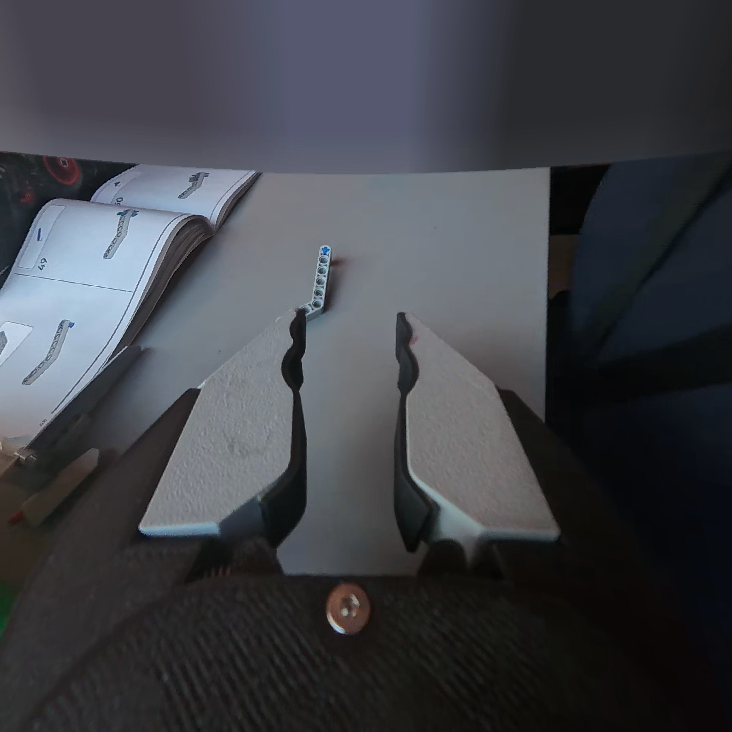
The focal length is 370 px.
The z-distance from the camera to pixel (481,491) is 0.072 meters.
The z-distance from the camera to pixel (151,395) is 0.205 meters.
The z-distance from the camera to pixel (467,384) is 0.097 meters.
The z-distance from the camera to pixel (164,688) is 0.044 meters.
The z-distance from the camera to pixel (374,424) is 0.186 meters.
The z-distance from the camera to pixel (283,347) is 0.109 meters.
